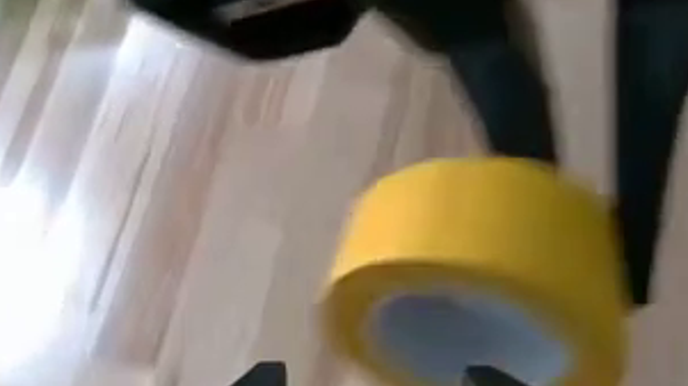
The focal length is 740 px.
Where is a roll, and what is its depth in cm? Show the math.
Pixel: (485, 288)
Opposite edges: (330, 280), (625, 285)
Apparent size = sqrt((625 - 330)^2 + (285 - 280)^2) = 295 px
Actual size: about 5.4 cm
Depth = focal length * actual size / apparent size = 740 * 5.4 / 295 = 13.5 cm
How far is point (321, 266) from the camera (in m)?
0.30
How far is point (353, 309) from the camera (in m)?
0.15
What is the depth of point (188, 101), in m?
0.37
